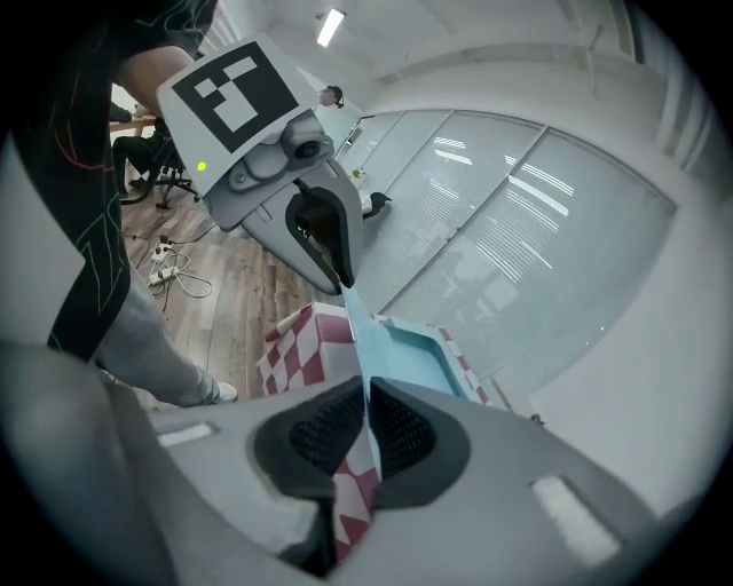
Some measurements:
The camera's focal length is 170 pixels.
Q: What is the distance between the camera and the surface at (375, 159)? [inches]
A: 86.0
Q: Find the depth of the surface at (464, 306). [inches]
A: 40.9
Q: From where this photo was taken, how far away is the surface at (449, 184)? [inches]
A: 49.3
